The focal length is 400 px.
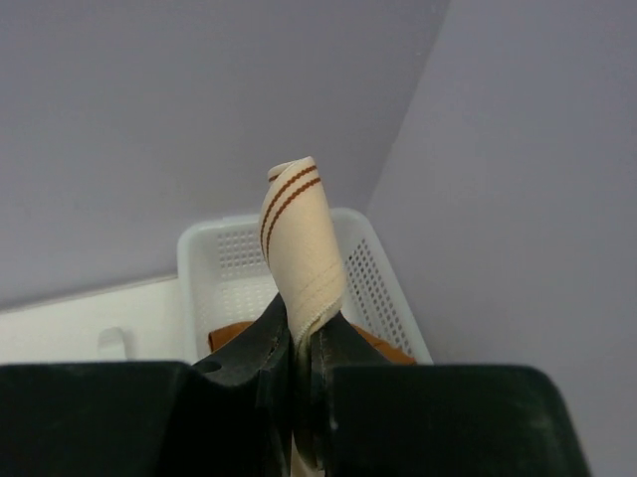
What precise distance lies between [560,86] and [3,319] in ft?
2.16

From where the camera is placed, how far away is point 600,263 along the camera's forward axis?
0.28 metres

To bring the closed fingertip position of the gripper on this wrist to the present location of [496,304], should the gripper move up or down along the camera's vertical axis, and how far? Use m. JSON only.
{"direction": "down", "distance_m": 0.044}

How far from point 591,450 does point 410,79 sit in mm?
389

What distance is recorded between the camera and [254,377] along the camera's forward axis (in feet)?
0.21

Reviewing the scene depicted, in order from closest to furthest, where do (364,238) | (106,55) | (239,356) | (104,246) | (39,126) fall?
(239,356) < (106,55) < (39,126) < (104,246) < (364,238)

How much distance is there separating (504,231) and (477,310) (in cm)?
10.0

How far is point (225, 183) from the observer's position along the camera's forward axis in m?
0.47

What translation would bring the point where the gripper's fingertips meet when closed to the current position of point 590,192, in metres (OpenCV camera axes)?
(0.199, -0.054, 0.129)

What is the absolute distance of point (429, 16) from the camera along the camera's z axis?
37.5 cm

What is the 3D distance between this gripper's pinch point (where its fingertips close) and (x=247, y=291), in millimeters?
449

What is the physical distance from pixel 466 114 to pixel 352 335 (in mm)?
345

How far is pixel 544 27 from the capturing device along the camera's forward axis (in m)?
0.29

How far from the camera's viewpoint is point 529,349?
0.36 meters

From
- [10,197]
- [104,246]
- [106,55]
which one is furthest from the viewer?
[104,246]

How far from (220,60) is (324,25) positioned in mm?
98

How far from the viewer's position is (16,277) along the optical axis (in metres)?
0.48

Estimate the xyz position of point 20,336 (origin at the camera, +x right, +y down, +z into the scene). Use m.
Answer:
(-0.380, 0.120, 0.492)

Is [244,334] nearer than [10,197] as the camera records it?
Yes

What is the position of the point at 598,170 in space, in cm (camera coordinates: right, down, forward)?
(19.3, -4.9, 27.0)

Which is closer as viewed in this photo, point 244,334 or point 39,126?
point 244,334

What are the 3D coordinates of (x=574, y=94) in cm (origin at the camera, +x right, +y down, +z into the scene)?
(18.0, -10.4, 27.6)

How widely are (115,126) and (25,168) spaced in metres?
0.10

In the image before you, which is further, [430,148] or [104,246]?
[104,246]

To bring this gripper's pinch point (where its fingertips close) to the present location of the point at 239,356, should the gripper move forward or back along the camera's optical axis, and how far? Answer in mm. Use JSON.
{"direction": "back", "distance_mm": 68}

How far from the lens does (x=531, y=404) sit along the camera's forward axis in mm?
32

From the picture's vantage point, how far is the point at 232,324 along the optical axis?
1.791 feet
